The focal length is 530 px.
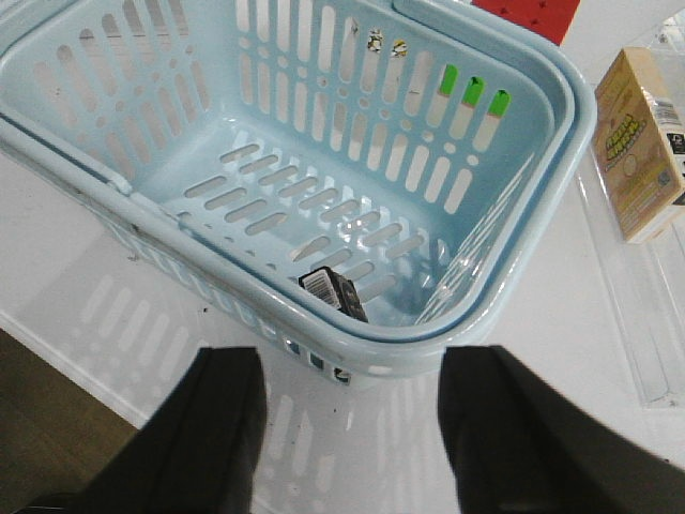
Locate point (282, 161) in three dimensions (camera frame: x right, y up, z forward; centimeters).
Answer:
(-5.3, 7.7, 48.6)

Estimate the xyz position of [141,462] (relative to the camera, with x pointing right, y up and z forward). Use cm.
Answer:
(-2.9, -3.2, 7.9)

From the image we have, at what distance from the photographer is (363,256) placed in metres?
0.441

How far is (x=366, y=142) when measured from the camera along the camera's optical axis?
1.440 feet

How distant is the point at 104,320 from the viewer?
40.5 centimetres

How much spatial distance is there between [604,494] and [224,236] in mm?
399

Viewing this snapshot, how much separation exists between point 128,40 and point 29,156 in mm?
154

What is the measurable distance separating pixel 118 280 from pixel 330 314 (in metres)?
0.266

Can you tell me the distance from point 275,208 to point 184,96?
12.0 cm

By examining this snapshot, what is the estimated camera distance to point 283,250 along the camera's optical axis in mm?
439

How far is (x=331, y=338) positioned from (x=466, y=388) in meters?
0.121

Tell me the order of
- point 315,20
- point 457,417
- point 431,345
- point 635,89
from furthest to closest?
point 635,89 → point 315,20 → point 431,345 → point 457,417

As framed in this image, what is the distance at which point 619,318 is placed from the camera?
43.7 centimetres

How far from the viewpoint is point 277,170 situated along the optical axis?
48.0 centimetres

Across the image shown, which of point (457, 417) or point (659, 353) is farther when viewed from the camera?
point (659, 353)

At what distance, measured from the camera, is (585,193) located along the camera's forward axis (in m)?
0.496

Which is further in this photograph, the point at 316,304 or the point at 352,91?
the point at 352,91

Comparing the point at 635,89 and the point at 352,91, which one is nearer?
the point at 352,91

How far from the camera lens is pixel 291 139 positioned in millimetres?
489

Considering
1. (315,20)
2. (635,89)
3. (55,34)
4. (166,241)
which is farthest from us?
(635,89)

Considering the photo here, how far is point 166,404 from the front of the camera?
3.63 inches

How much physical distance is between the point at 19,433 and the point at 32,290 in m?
0.844

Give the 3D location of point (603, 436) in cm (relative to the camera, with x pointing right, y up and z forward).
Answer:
(3.8, -2.8, 7.8)
